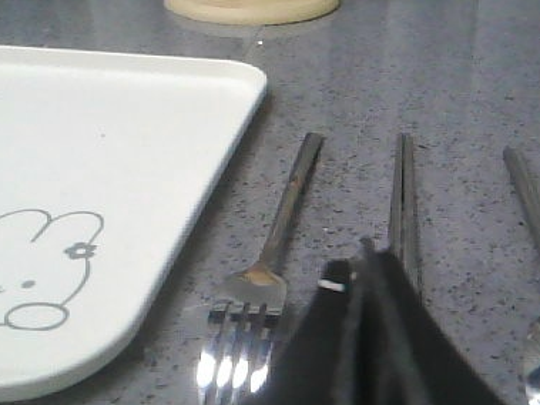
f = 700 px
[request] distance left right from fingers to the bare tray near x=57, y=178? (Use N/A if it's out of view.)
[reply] Left by 14.0cm
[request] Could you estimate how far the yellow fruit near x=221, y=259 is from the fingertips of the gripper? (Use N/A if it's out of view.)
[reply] N/A
